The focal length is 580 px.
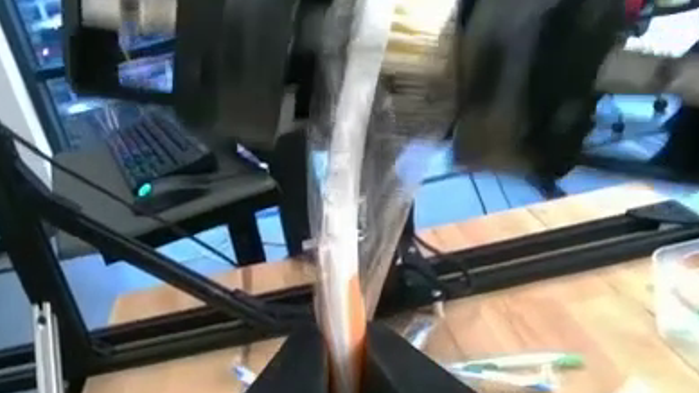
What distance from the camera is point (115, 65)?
170 mm

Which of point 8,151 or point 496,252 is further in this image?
point 496,252

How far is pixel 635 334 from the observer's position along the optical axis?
58.1 cm

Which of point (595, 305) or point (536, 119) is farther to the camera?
point (595, 305)

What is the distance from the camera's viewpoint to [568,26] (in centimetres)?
13.6

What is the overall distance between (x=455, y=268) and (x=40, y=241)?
18.58 inches

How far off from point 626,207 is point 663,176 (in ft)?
2.246

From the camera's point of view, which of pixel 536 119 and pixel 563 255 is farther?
pixel 563 255

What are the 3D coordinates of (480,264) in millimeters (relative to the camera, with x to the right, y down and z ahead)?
(159, 85, 727)

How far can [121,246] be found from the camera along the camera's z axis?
0.587 meters

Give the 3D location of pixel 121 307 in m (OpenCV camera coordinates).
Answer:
(-0.313, 0.152, 0.760)

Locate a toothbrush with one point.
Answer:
(345, 307)

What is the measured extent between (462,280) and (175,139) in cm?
71.4

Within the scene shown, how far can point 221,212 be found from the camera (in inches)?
35.77

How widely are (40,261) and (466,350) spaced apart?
44.9cm

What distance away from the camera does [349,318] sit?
95mm

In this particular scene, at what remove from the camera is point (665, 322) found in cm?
57.2

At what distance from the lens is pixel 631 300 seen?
2.065 ft
